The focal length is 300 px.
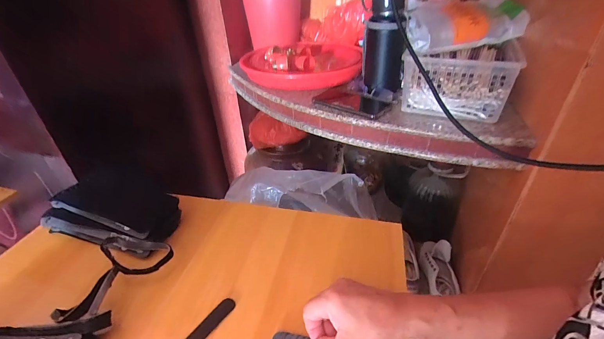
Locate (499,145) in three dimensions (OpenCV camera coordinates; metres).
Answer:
(0.344, -0.042, 0.521)

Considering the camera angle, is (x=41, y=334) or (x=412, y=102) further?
(x=412, y=102)

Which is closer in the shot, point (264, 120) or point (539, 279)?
point (539, 279)

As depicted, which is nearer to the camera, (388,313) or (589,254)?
(388,313)

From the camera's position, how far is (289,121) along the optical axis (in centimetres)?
71.7

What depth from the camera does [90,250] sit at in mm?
455

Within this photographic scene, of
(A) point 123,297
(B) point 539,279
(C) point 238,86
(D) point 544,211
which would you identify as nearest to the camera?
(A) point 123,297

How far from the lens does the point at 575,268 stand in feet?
1.925

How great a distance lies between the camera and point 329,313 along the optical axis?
0.999ft

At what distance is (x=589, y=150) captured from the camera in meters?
0.465

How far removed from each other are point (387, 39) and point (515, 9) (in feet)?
0.952

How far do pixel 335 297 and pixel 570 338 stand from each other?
182 millimetres

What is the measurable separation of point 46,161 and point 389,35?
0.792 metres

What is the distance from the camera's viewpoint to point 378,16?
24.52 inches

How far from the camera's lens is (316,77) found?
0.710 meters

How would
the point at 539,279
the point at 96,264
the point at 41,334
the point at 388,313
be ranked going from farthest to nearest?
the point at 539,279, the point at 96,264, the point at 41,334, the point at 388,313

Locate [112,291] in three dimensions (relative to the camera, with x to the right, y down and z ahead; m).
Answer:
(-0.244, 0.157, 0.386)

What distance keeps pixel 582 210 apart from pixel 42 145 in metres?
1.042

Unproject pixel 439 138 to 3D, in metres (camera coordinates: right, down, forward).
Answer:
(0.247, -0.055, 0.541)

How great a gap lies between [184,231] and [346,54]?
72.0 centimetres

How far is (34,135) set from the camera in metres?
0.603

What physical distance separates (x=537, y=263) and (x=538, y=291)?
363 millimetres

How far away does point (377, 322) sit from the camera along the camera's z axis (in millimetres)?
285
